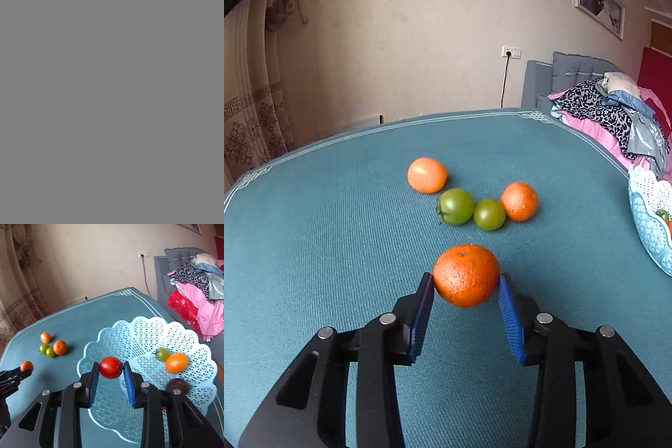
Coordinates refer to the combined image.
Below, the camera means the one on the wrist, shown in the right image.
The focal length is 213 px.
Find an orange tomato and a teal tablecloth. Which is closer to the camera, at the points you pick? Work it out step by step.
Orange tomato: at (427, 175), depth: about 20.9 cm
Teal tablecloth: at (294, 241), depth: about 16.6 cm
Compare the depths: 16.6 < 20.9
Closer: teal tablecloth
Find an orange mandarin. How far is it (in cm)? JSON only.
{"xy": [466, 274], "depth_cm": 10.9}
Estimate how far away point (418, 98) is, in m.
1.172
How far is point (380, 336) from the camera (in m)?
0.065
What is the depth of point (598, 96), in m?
1.114
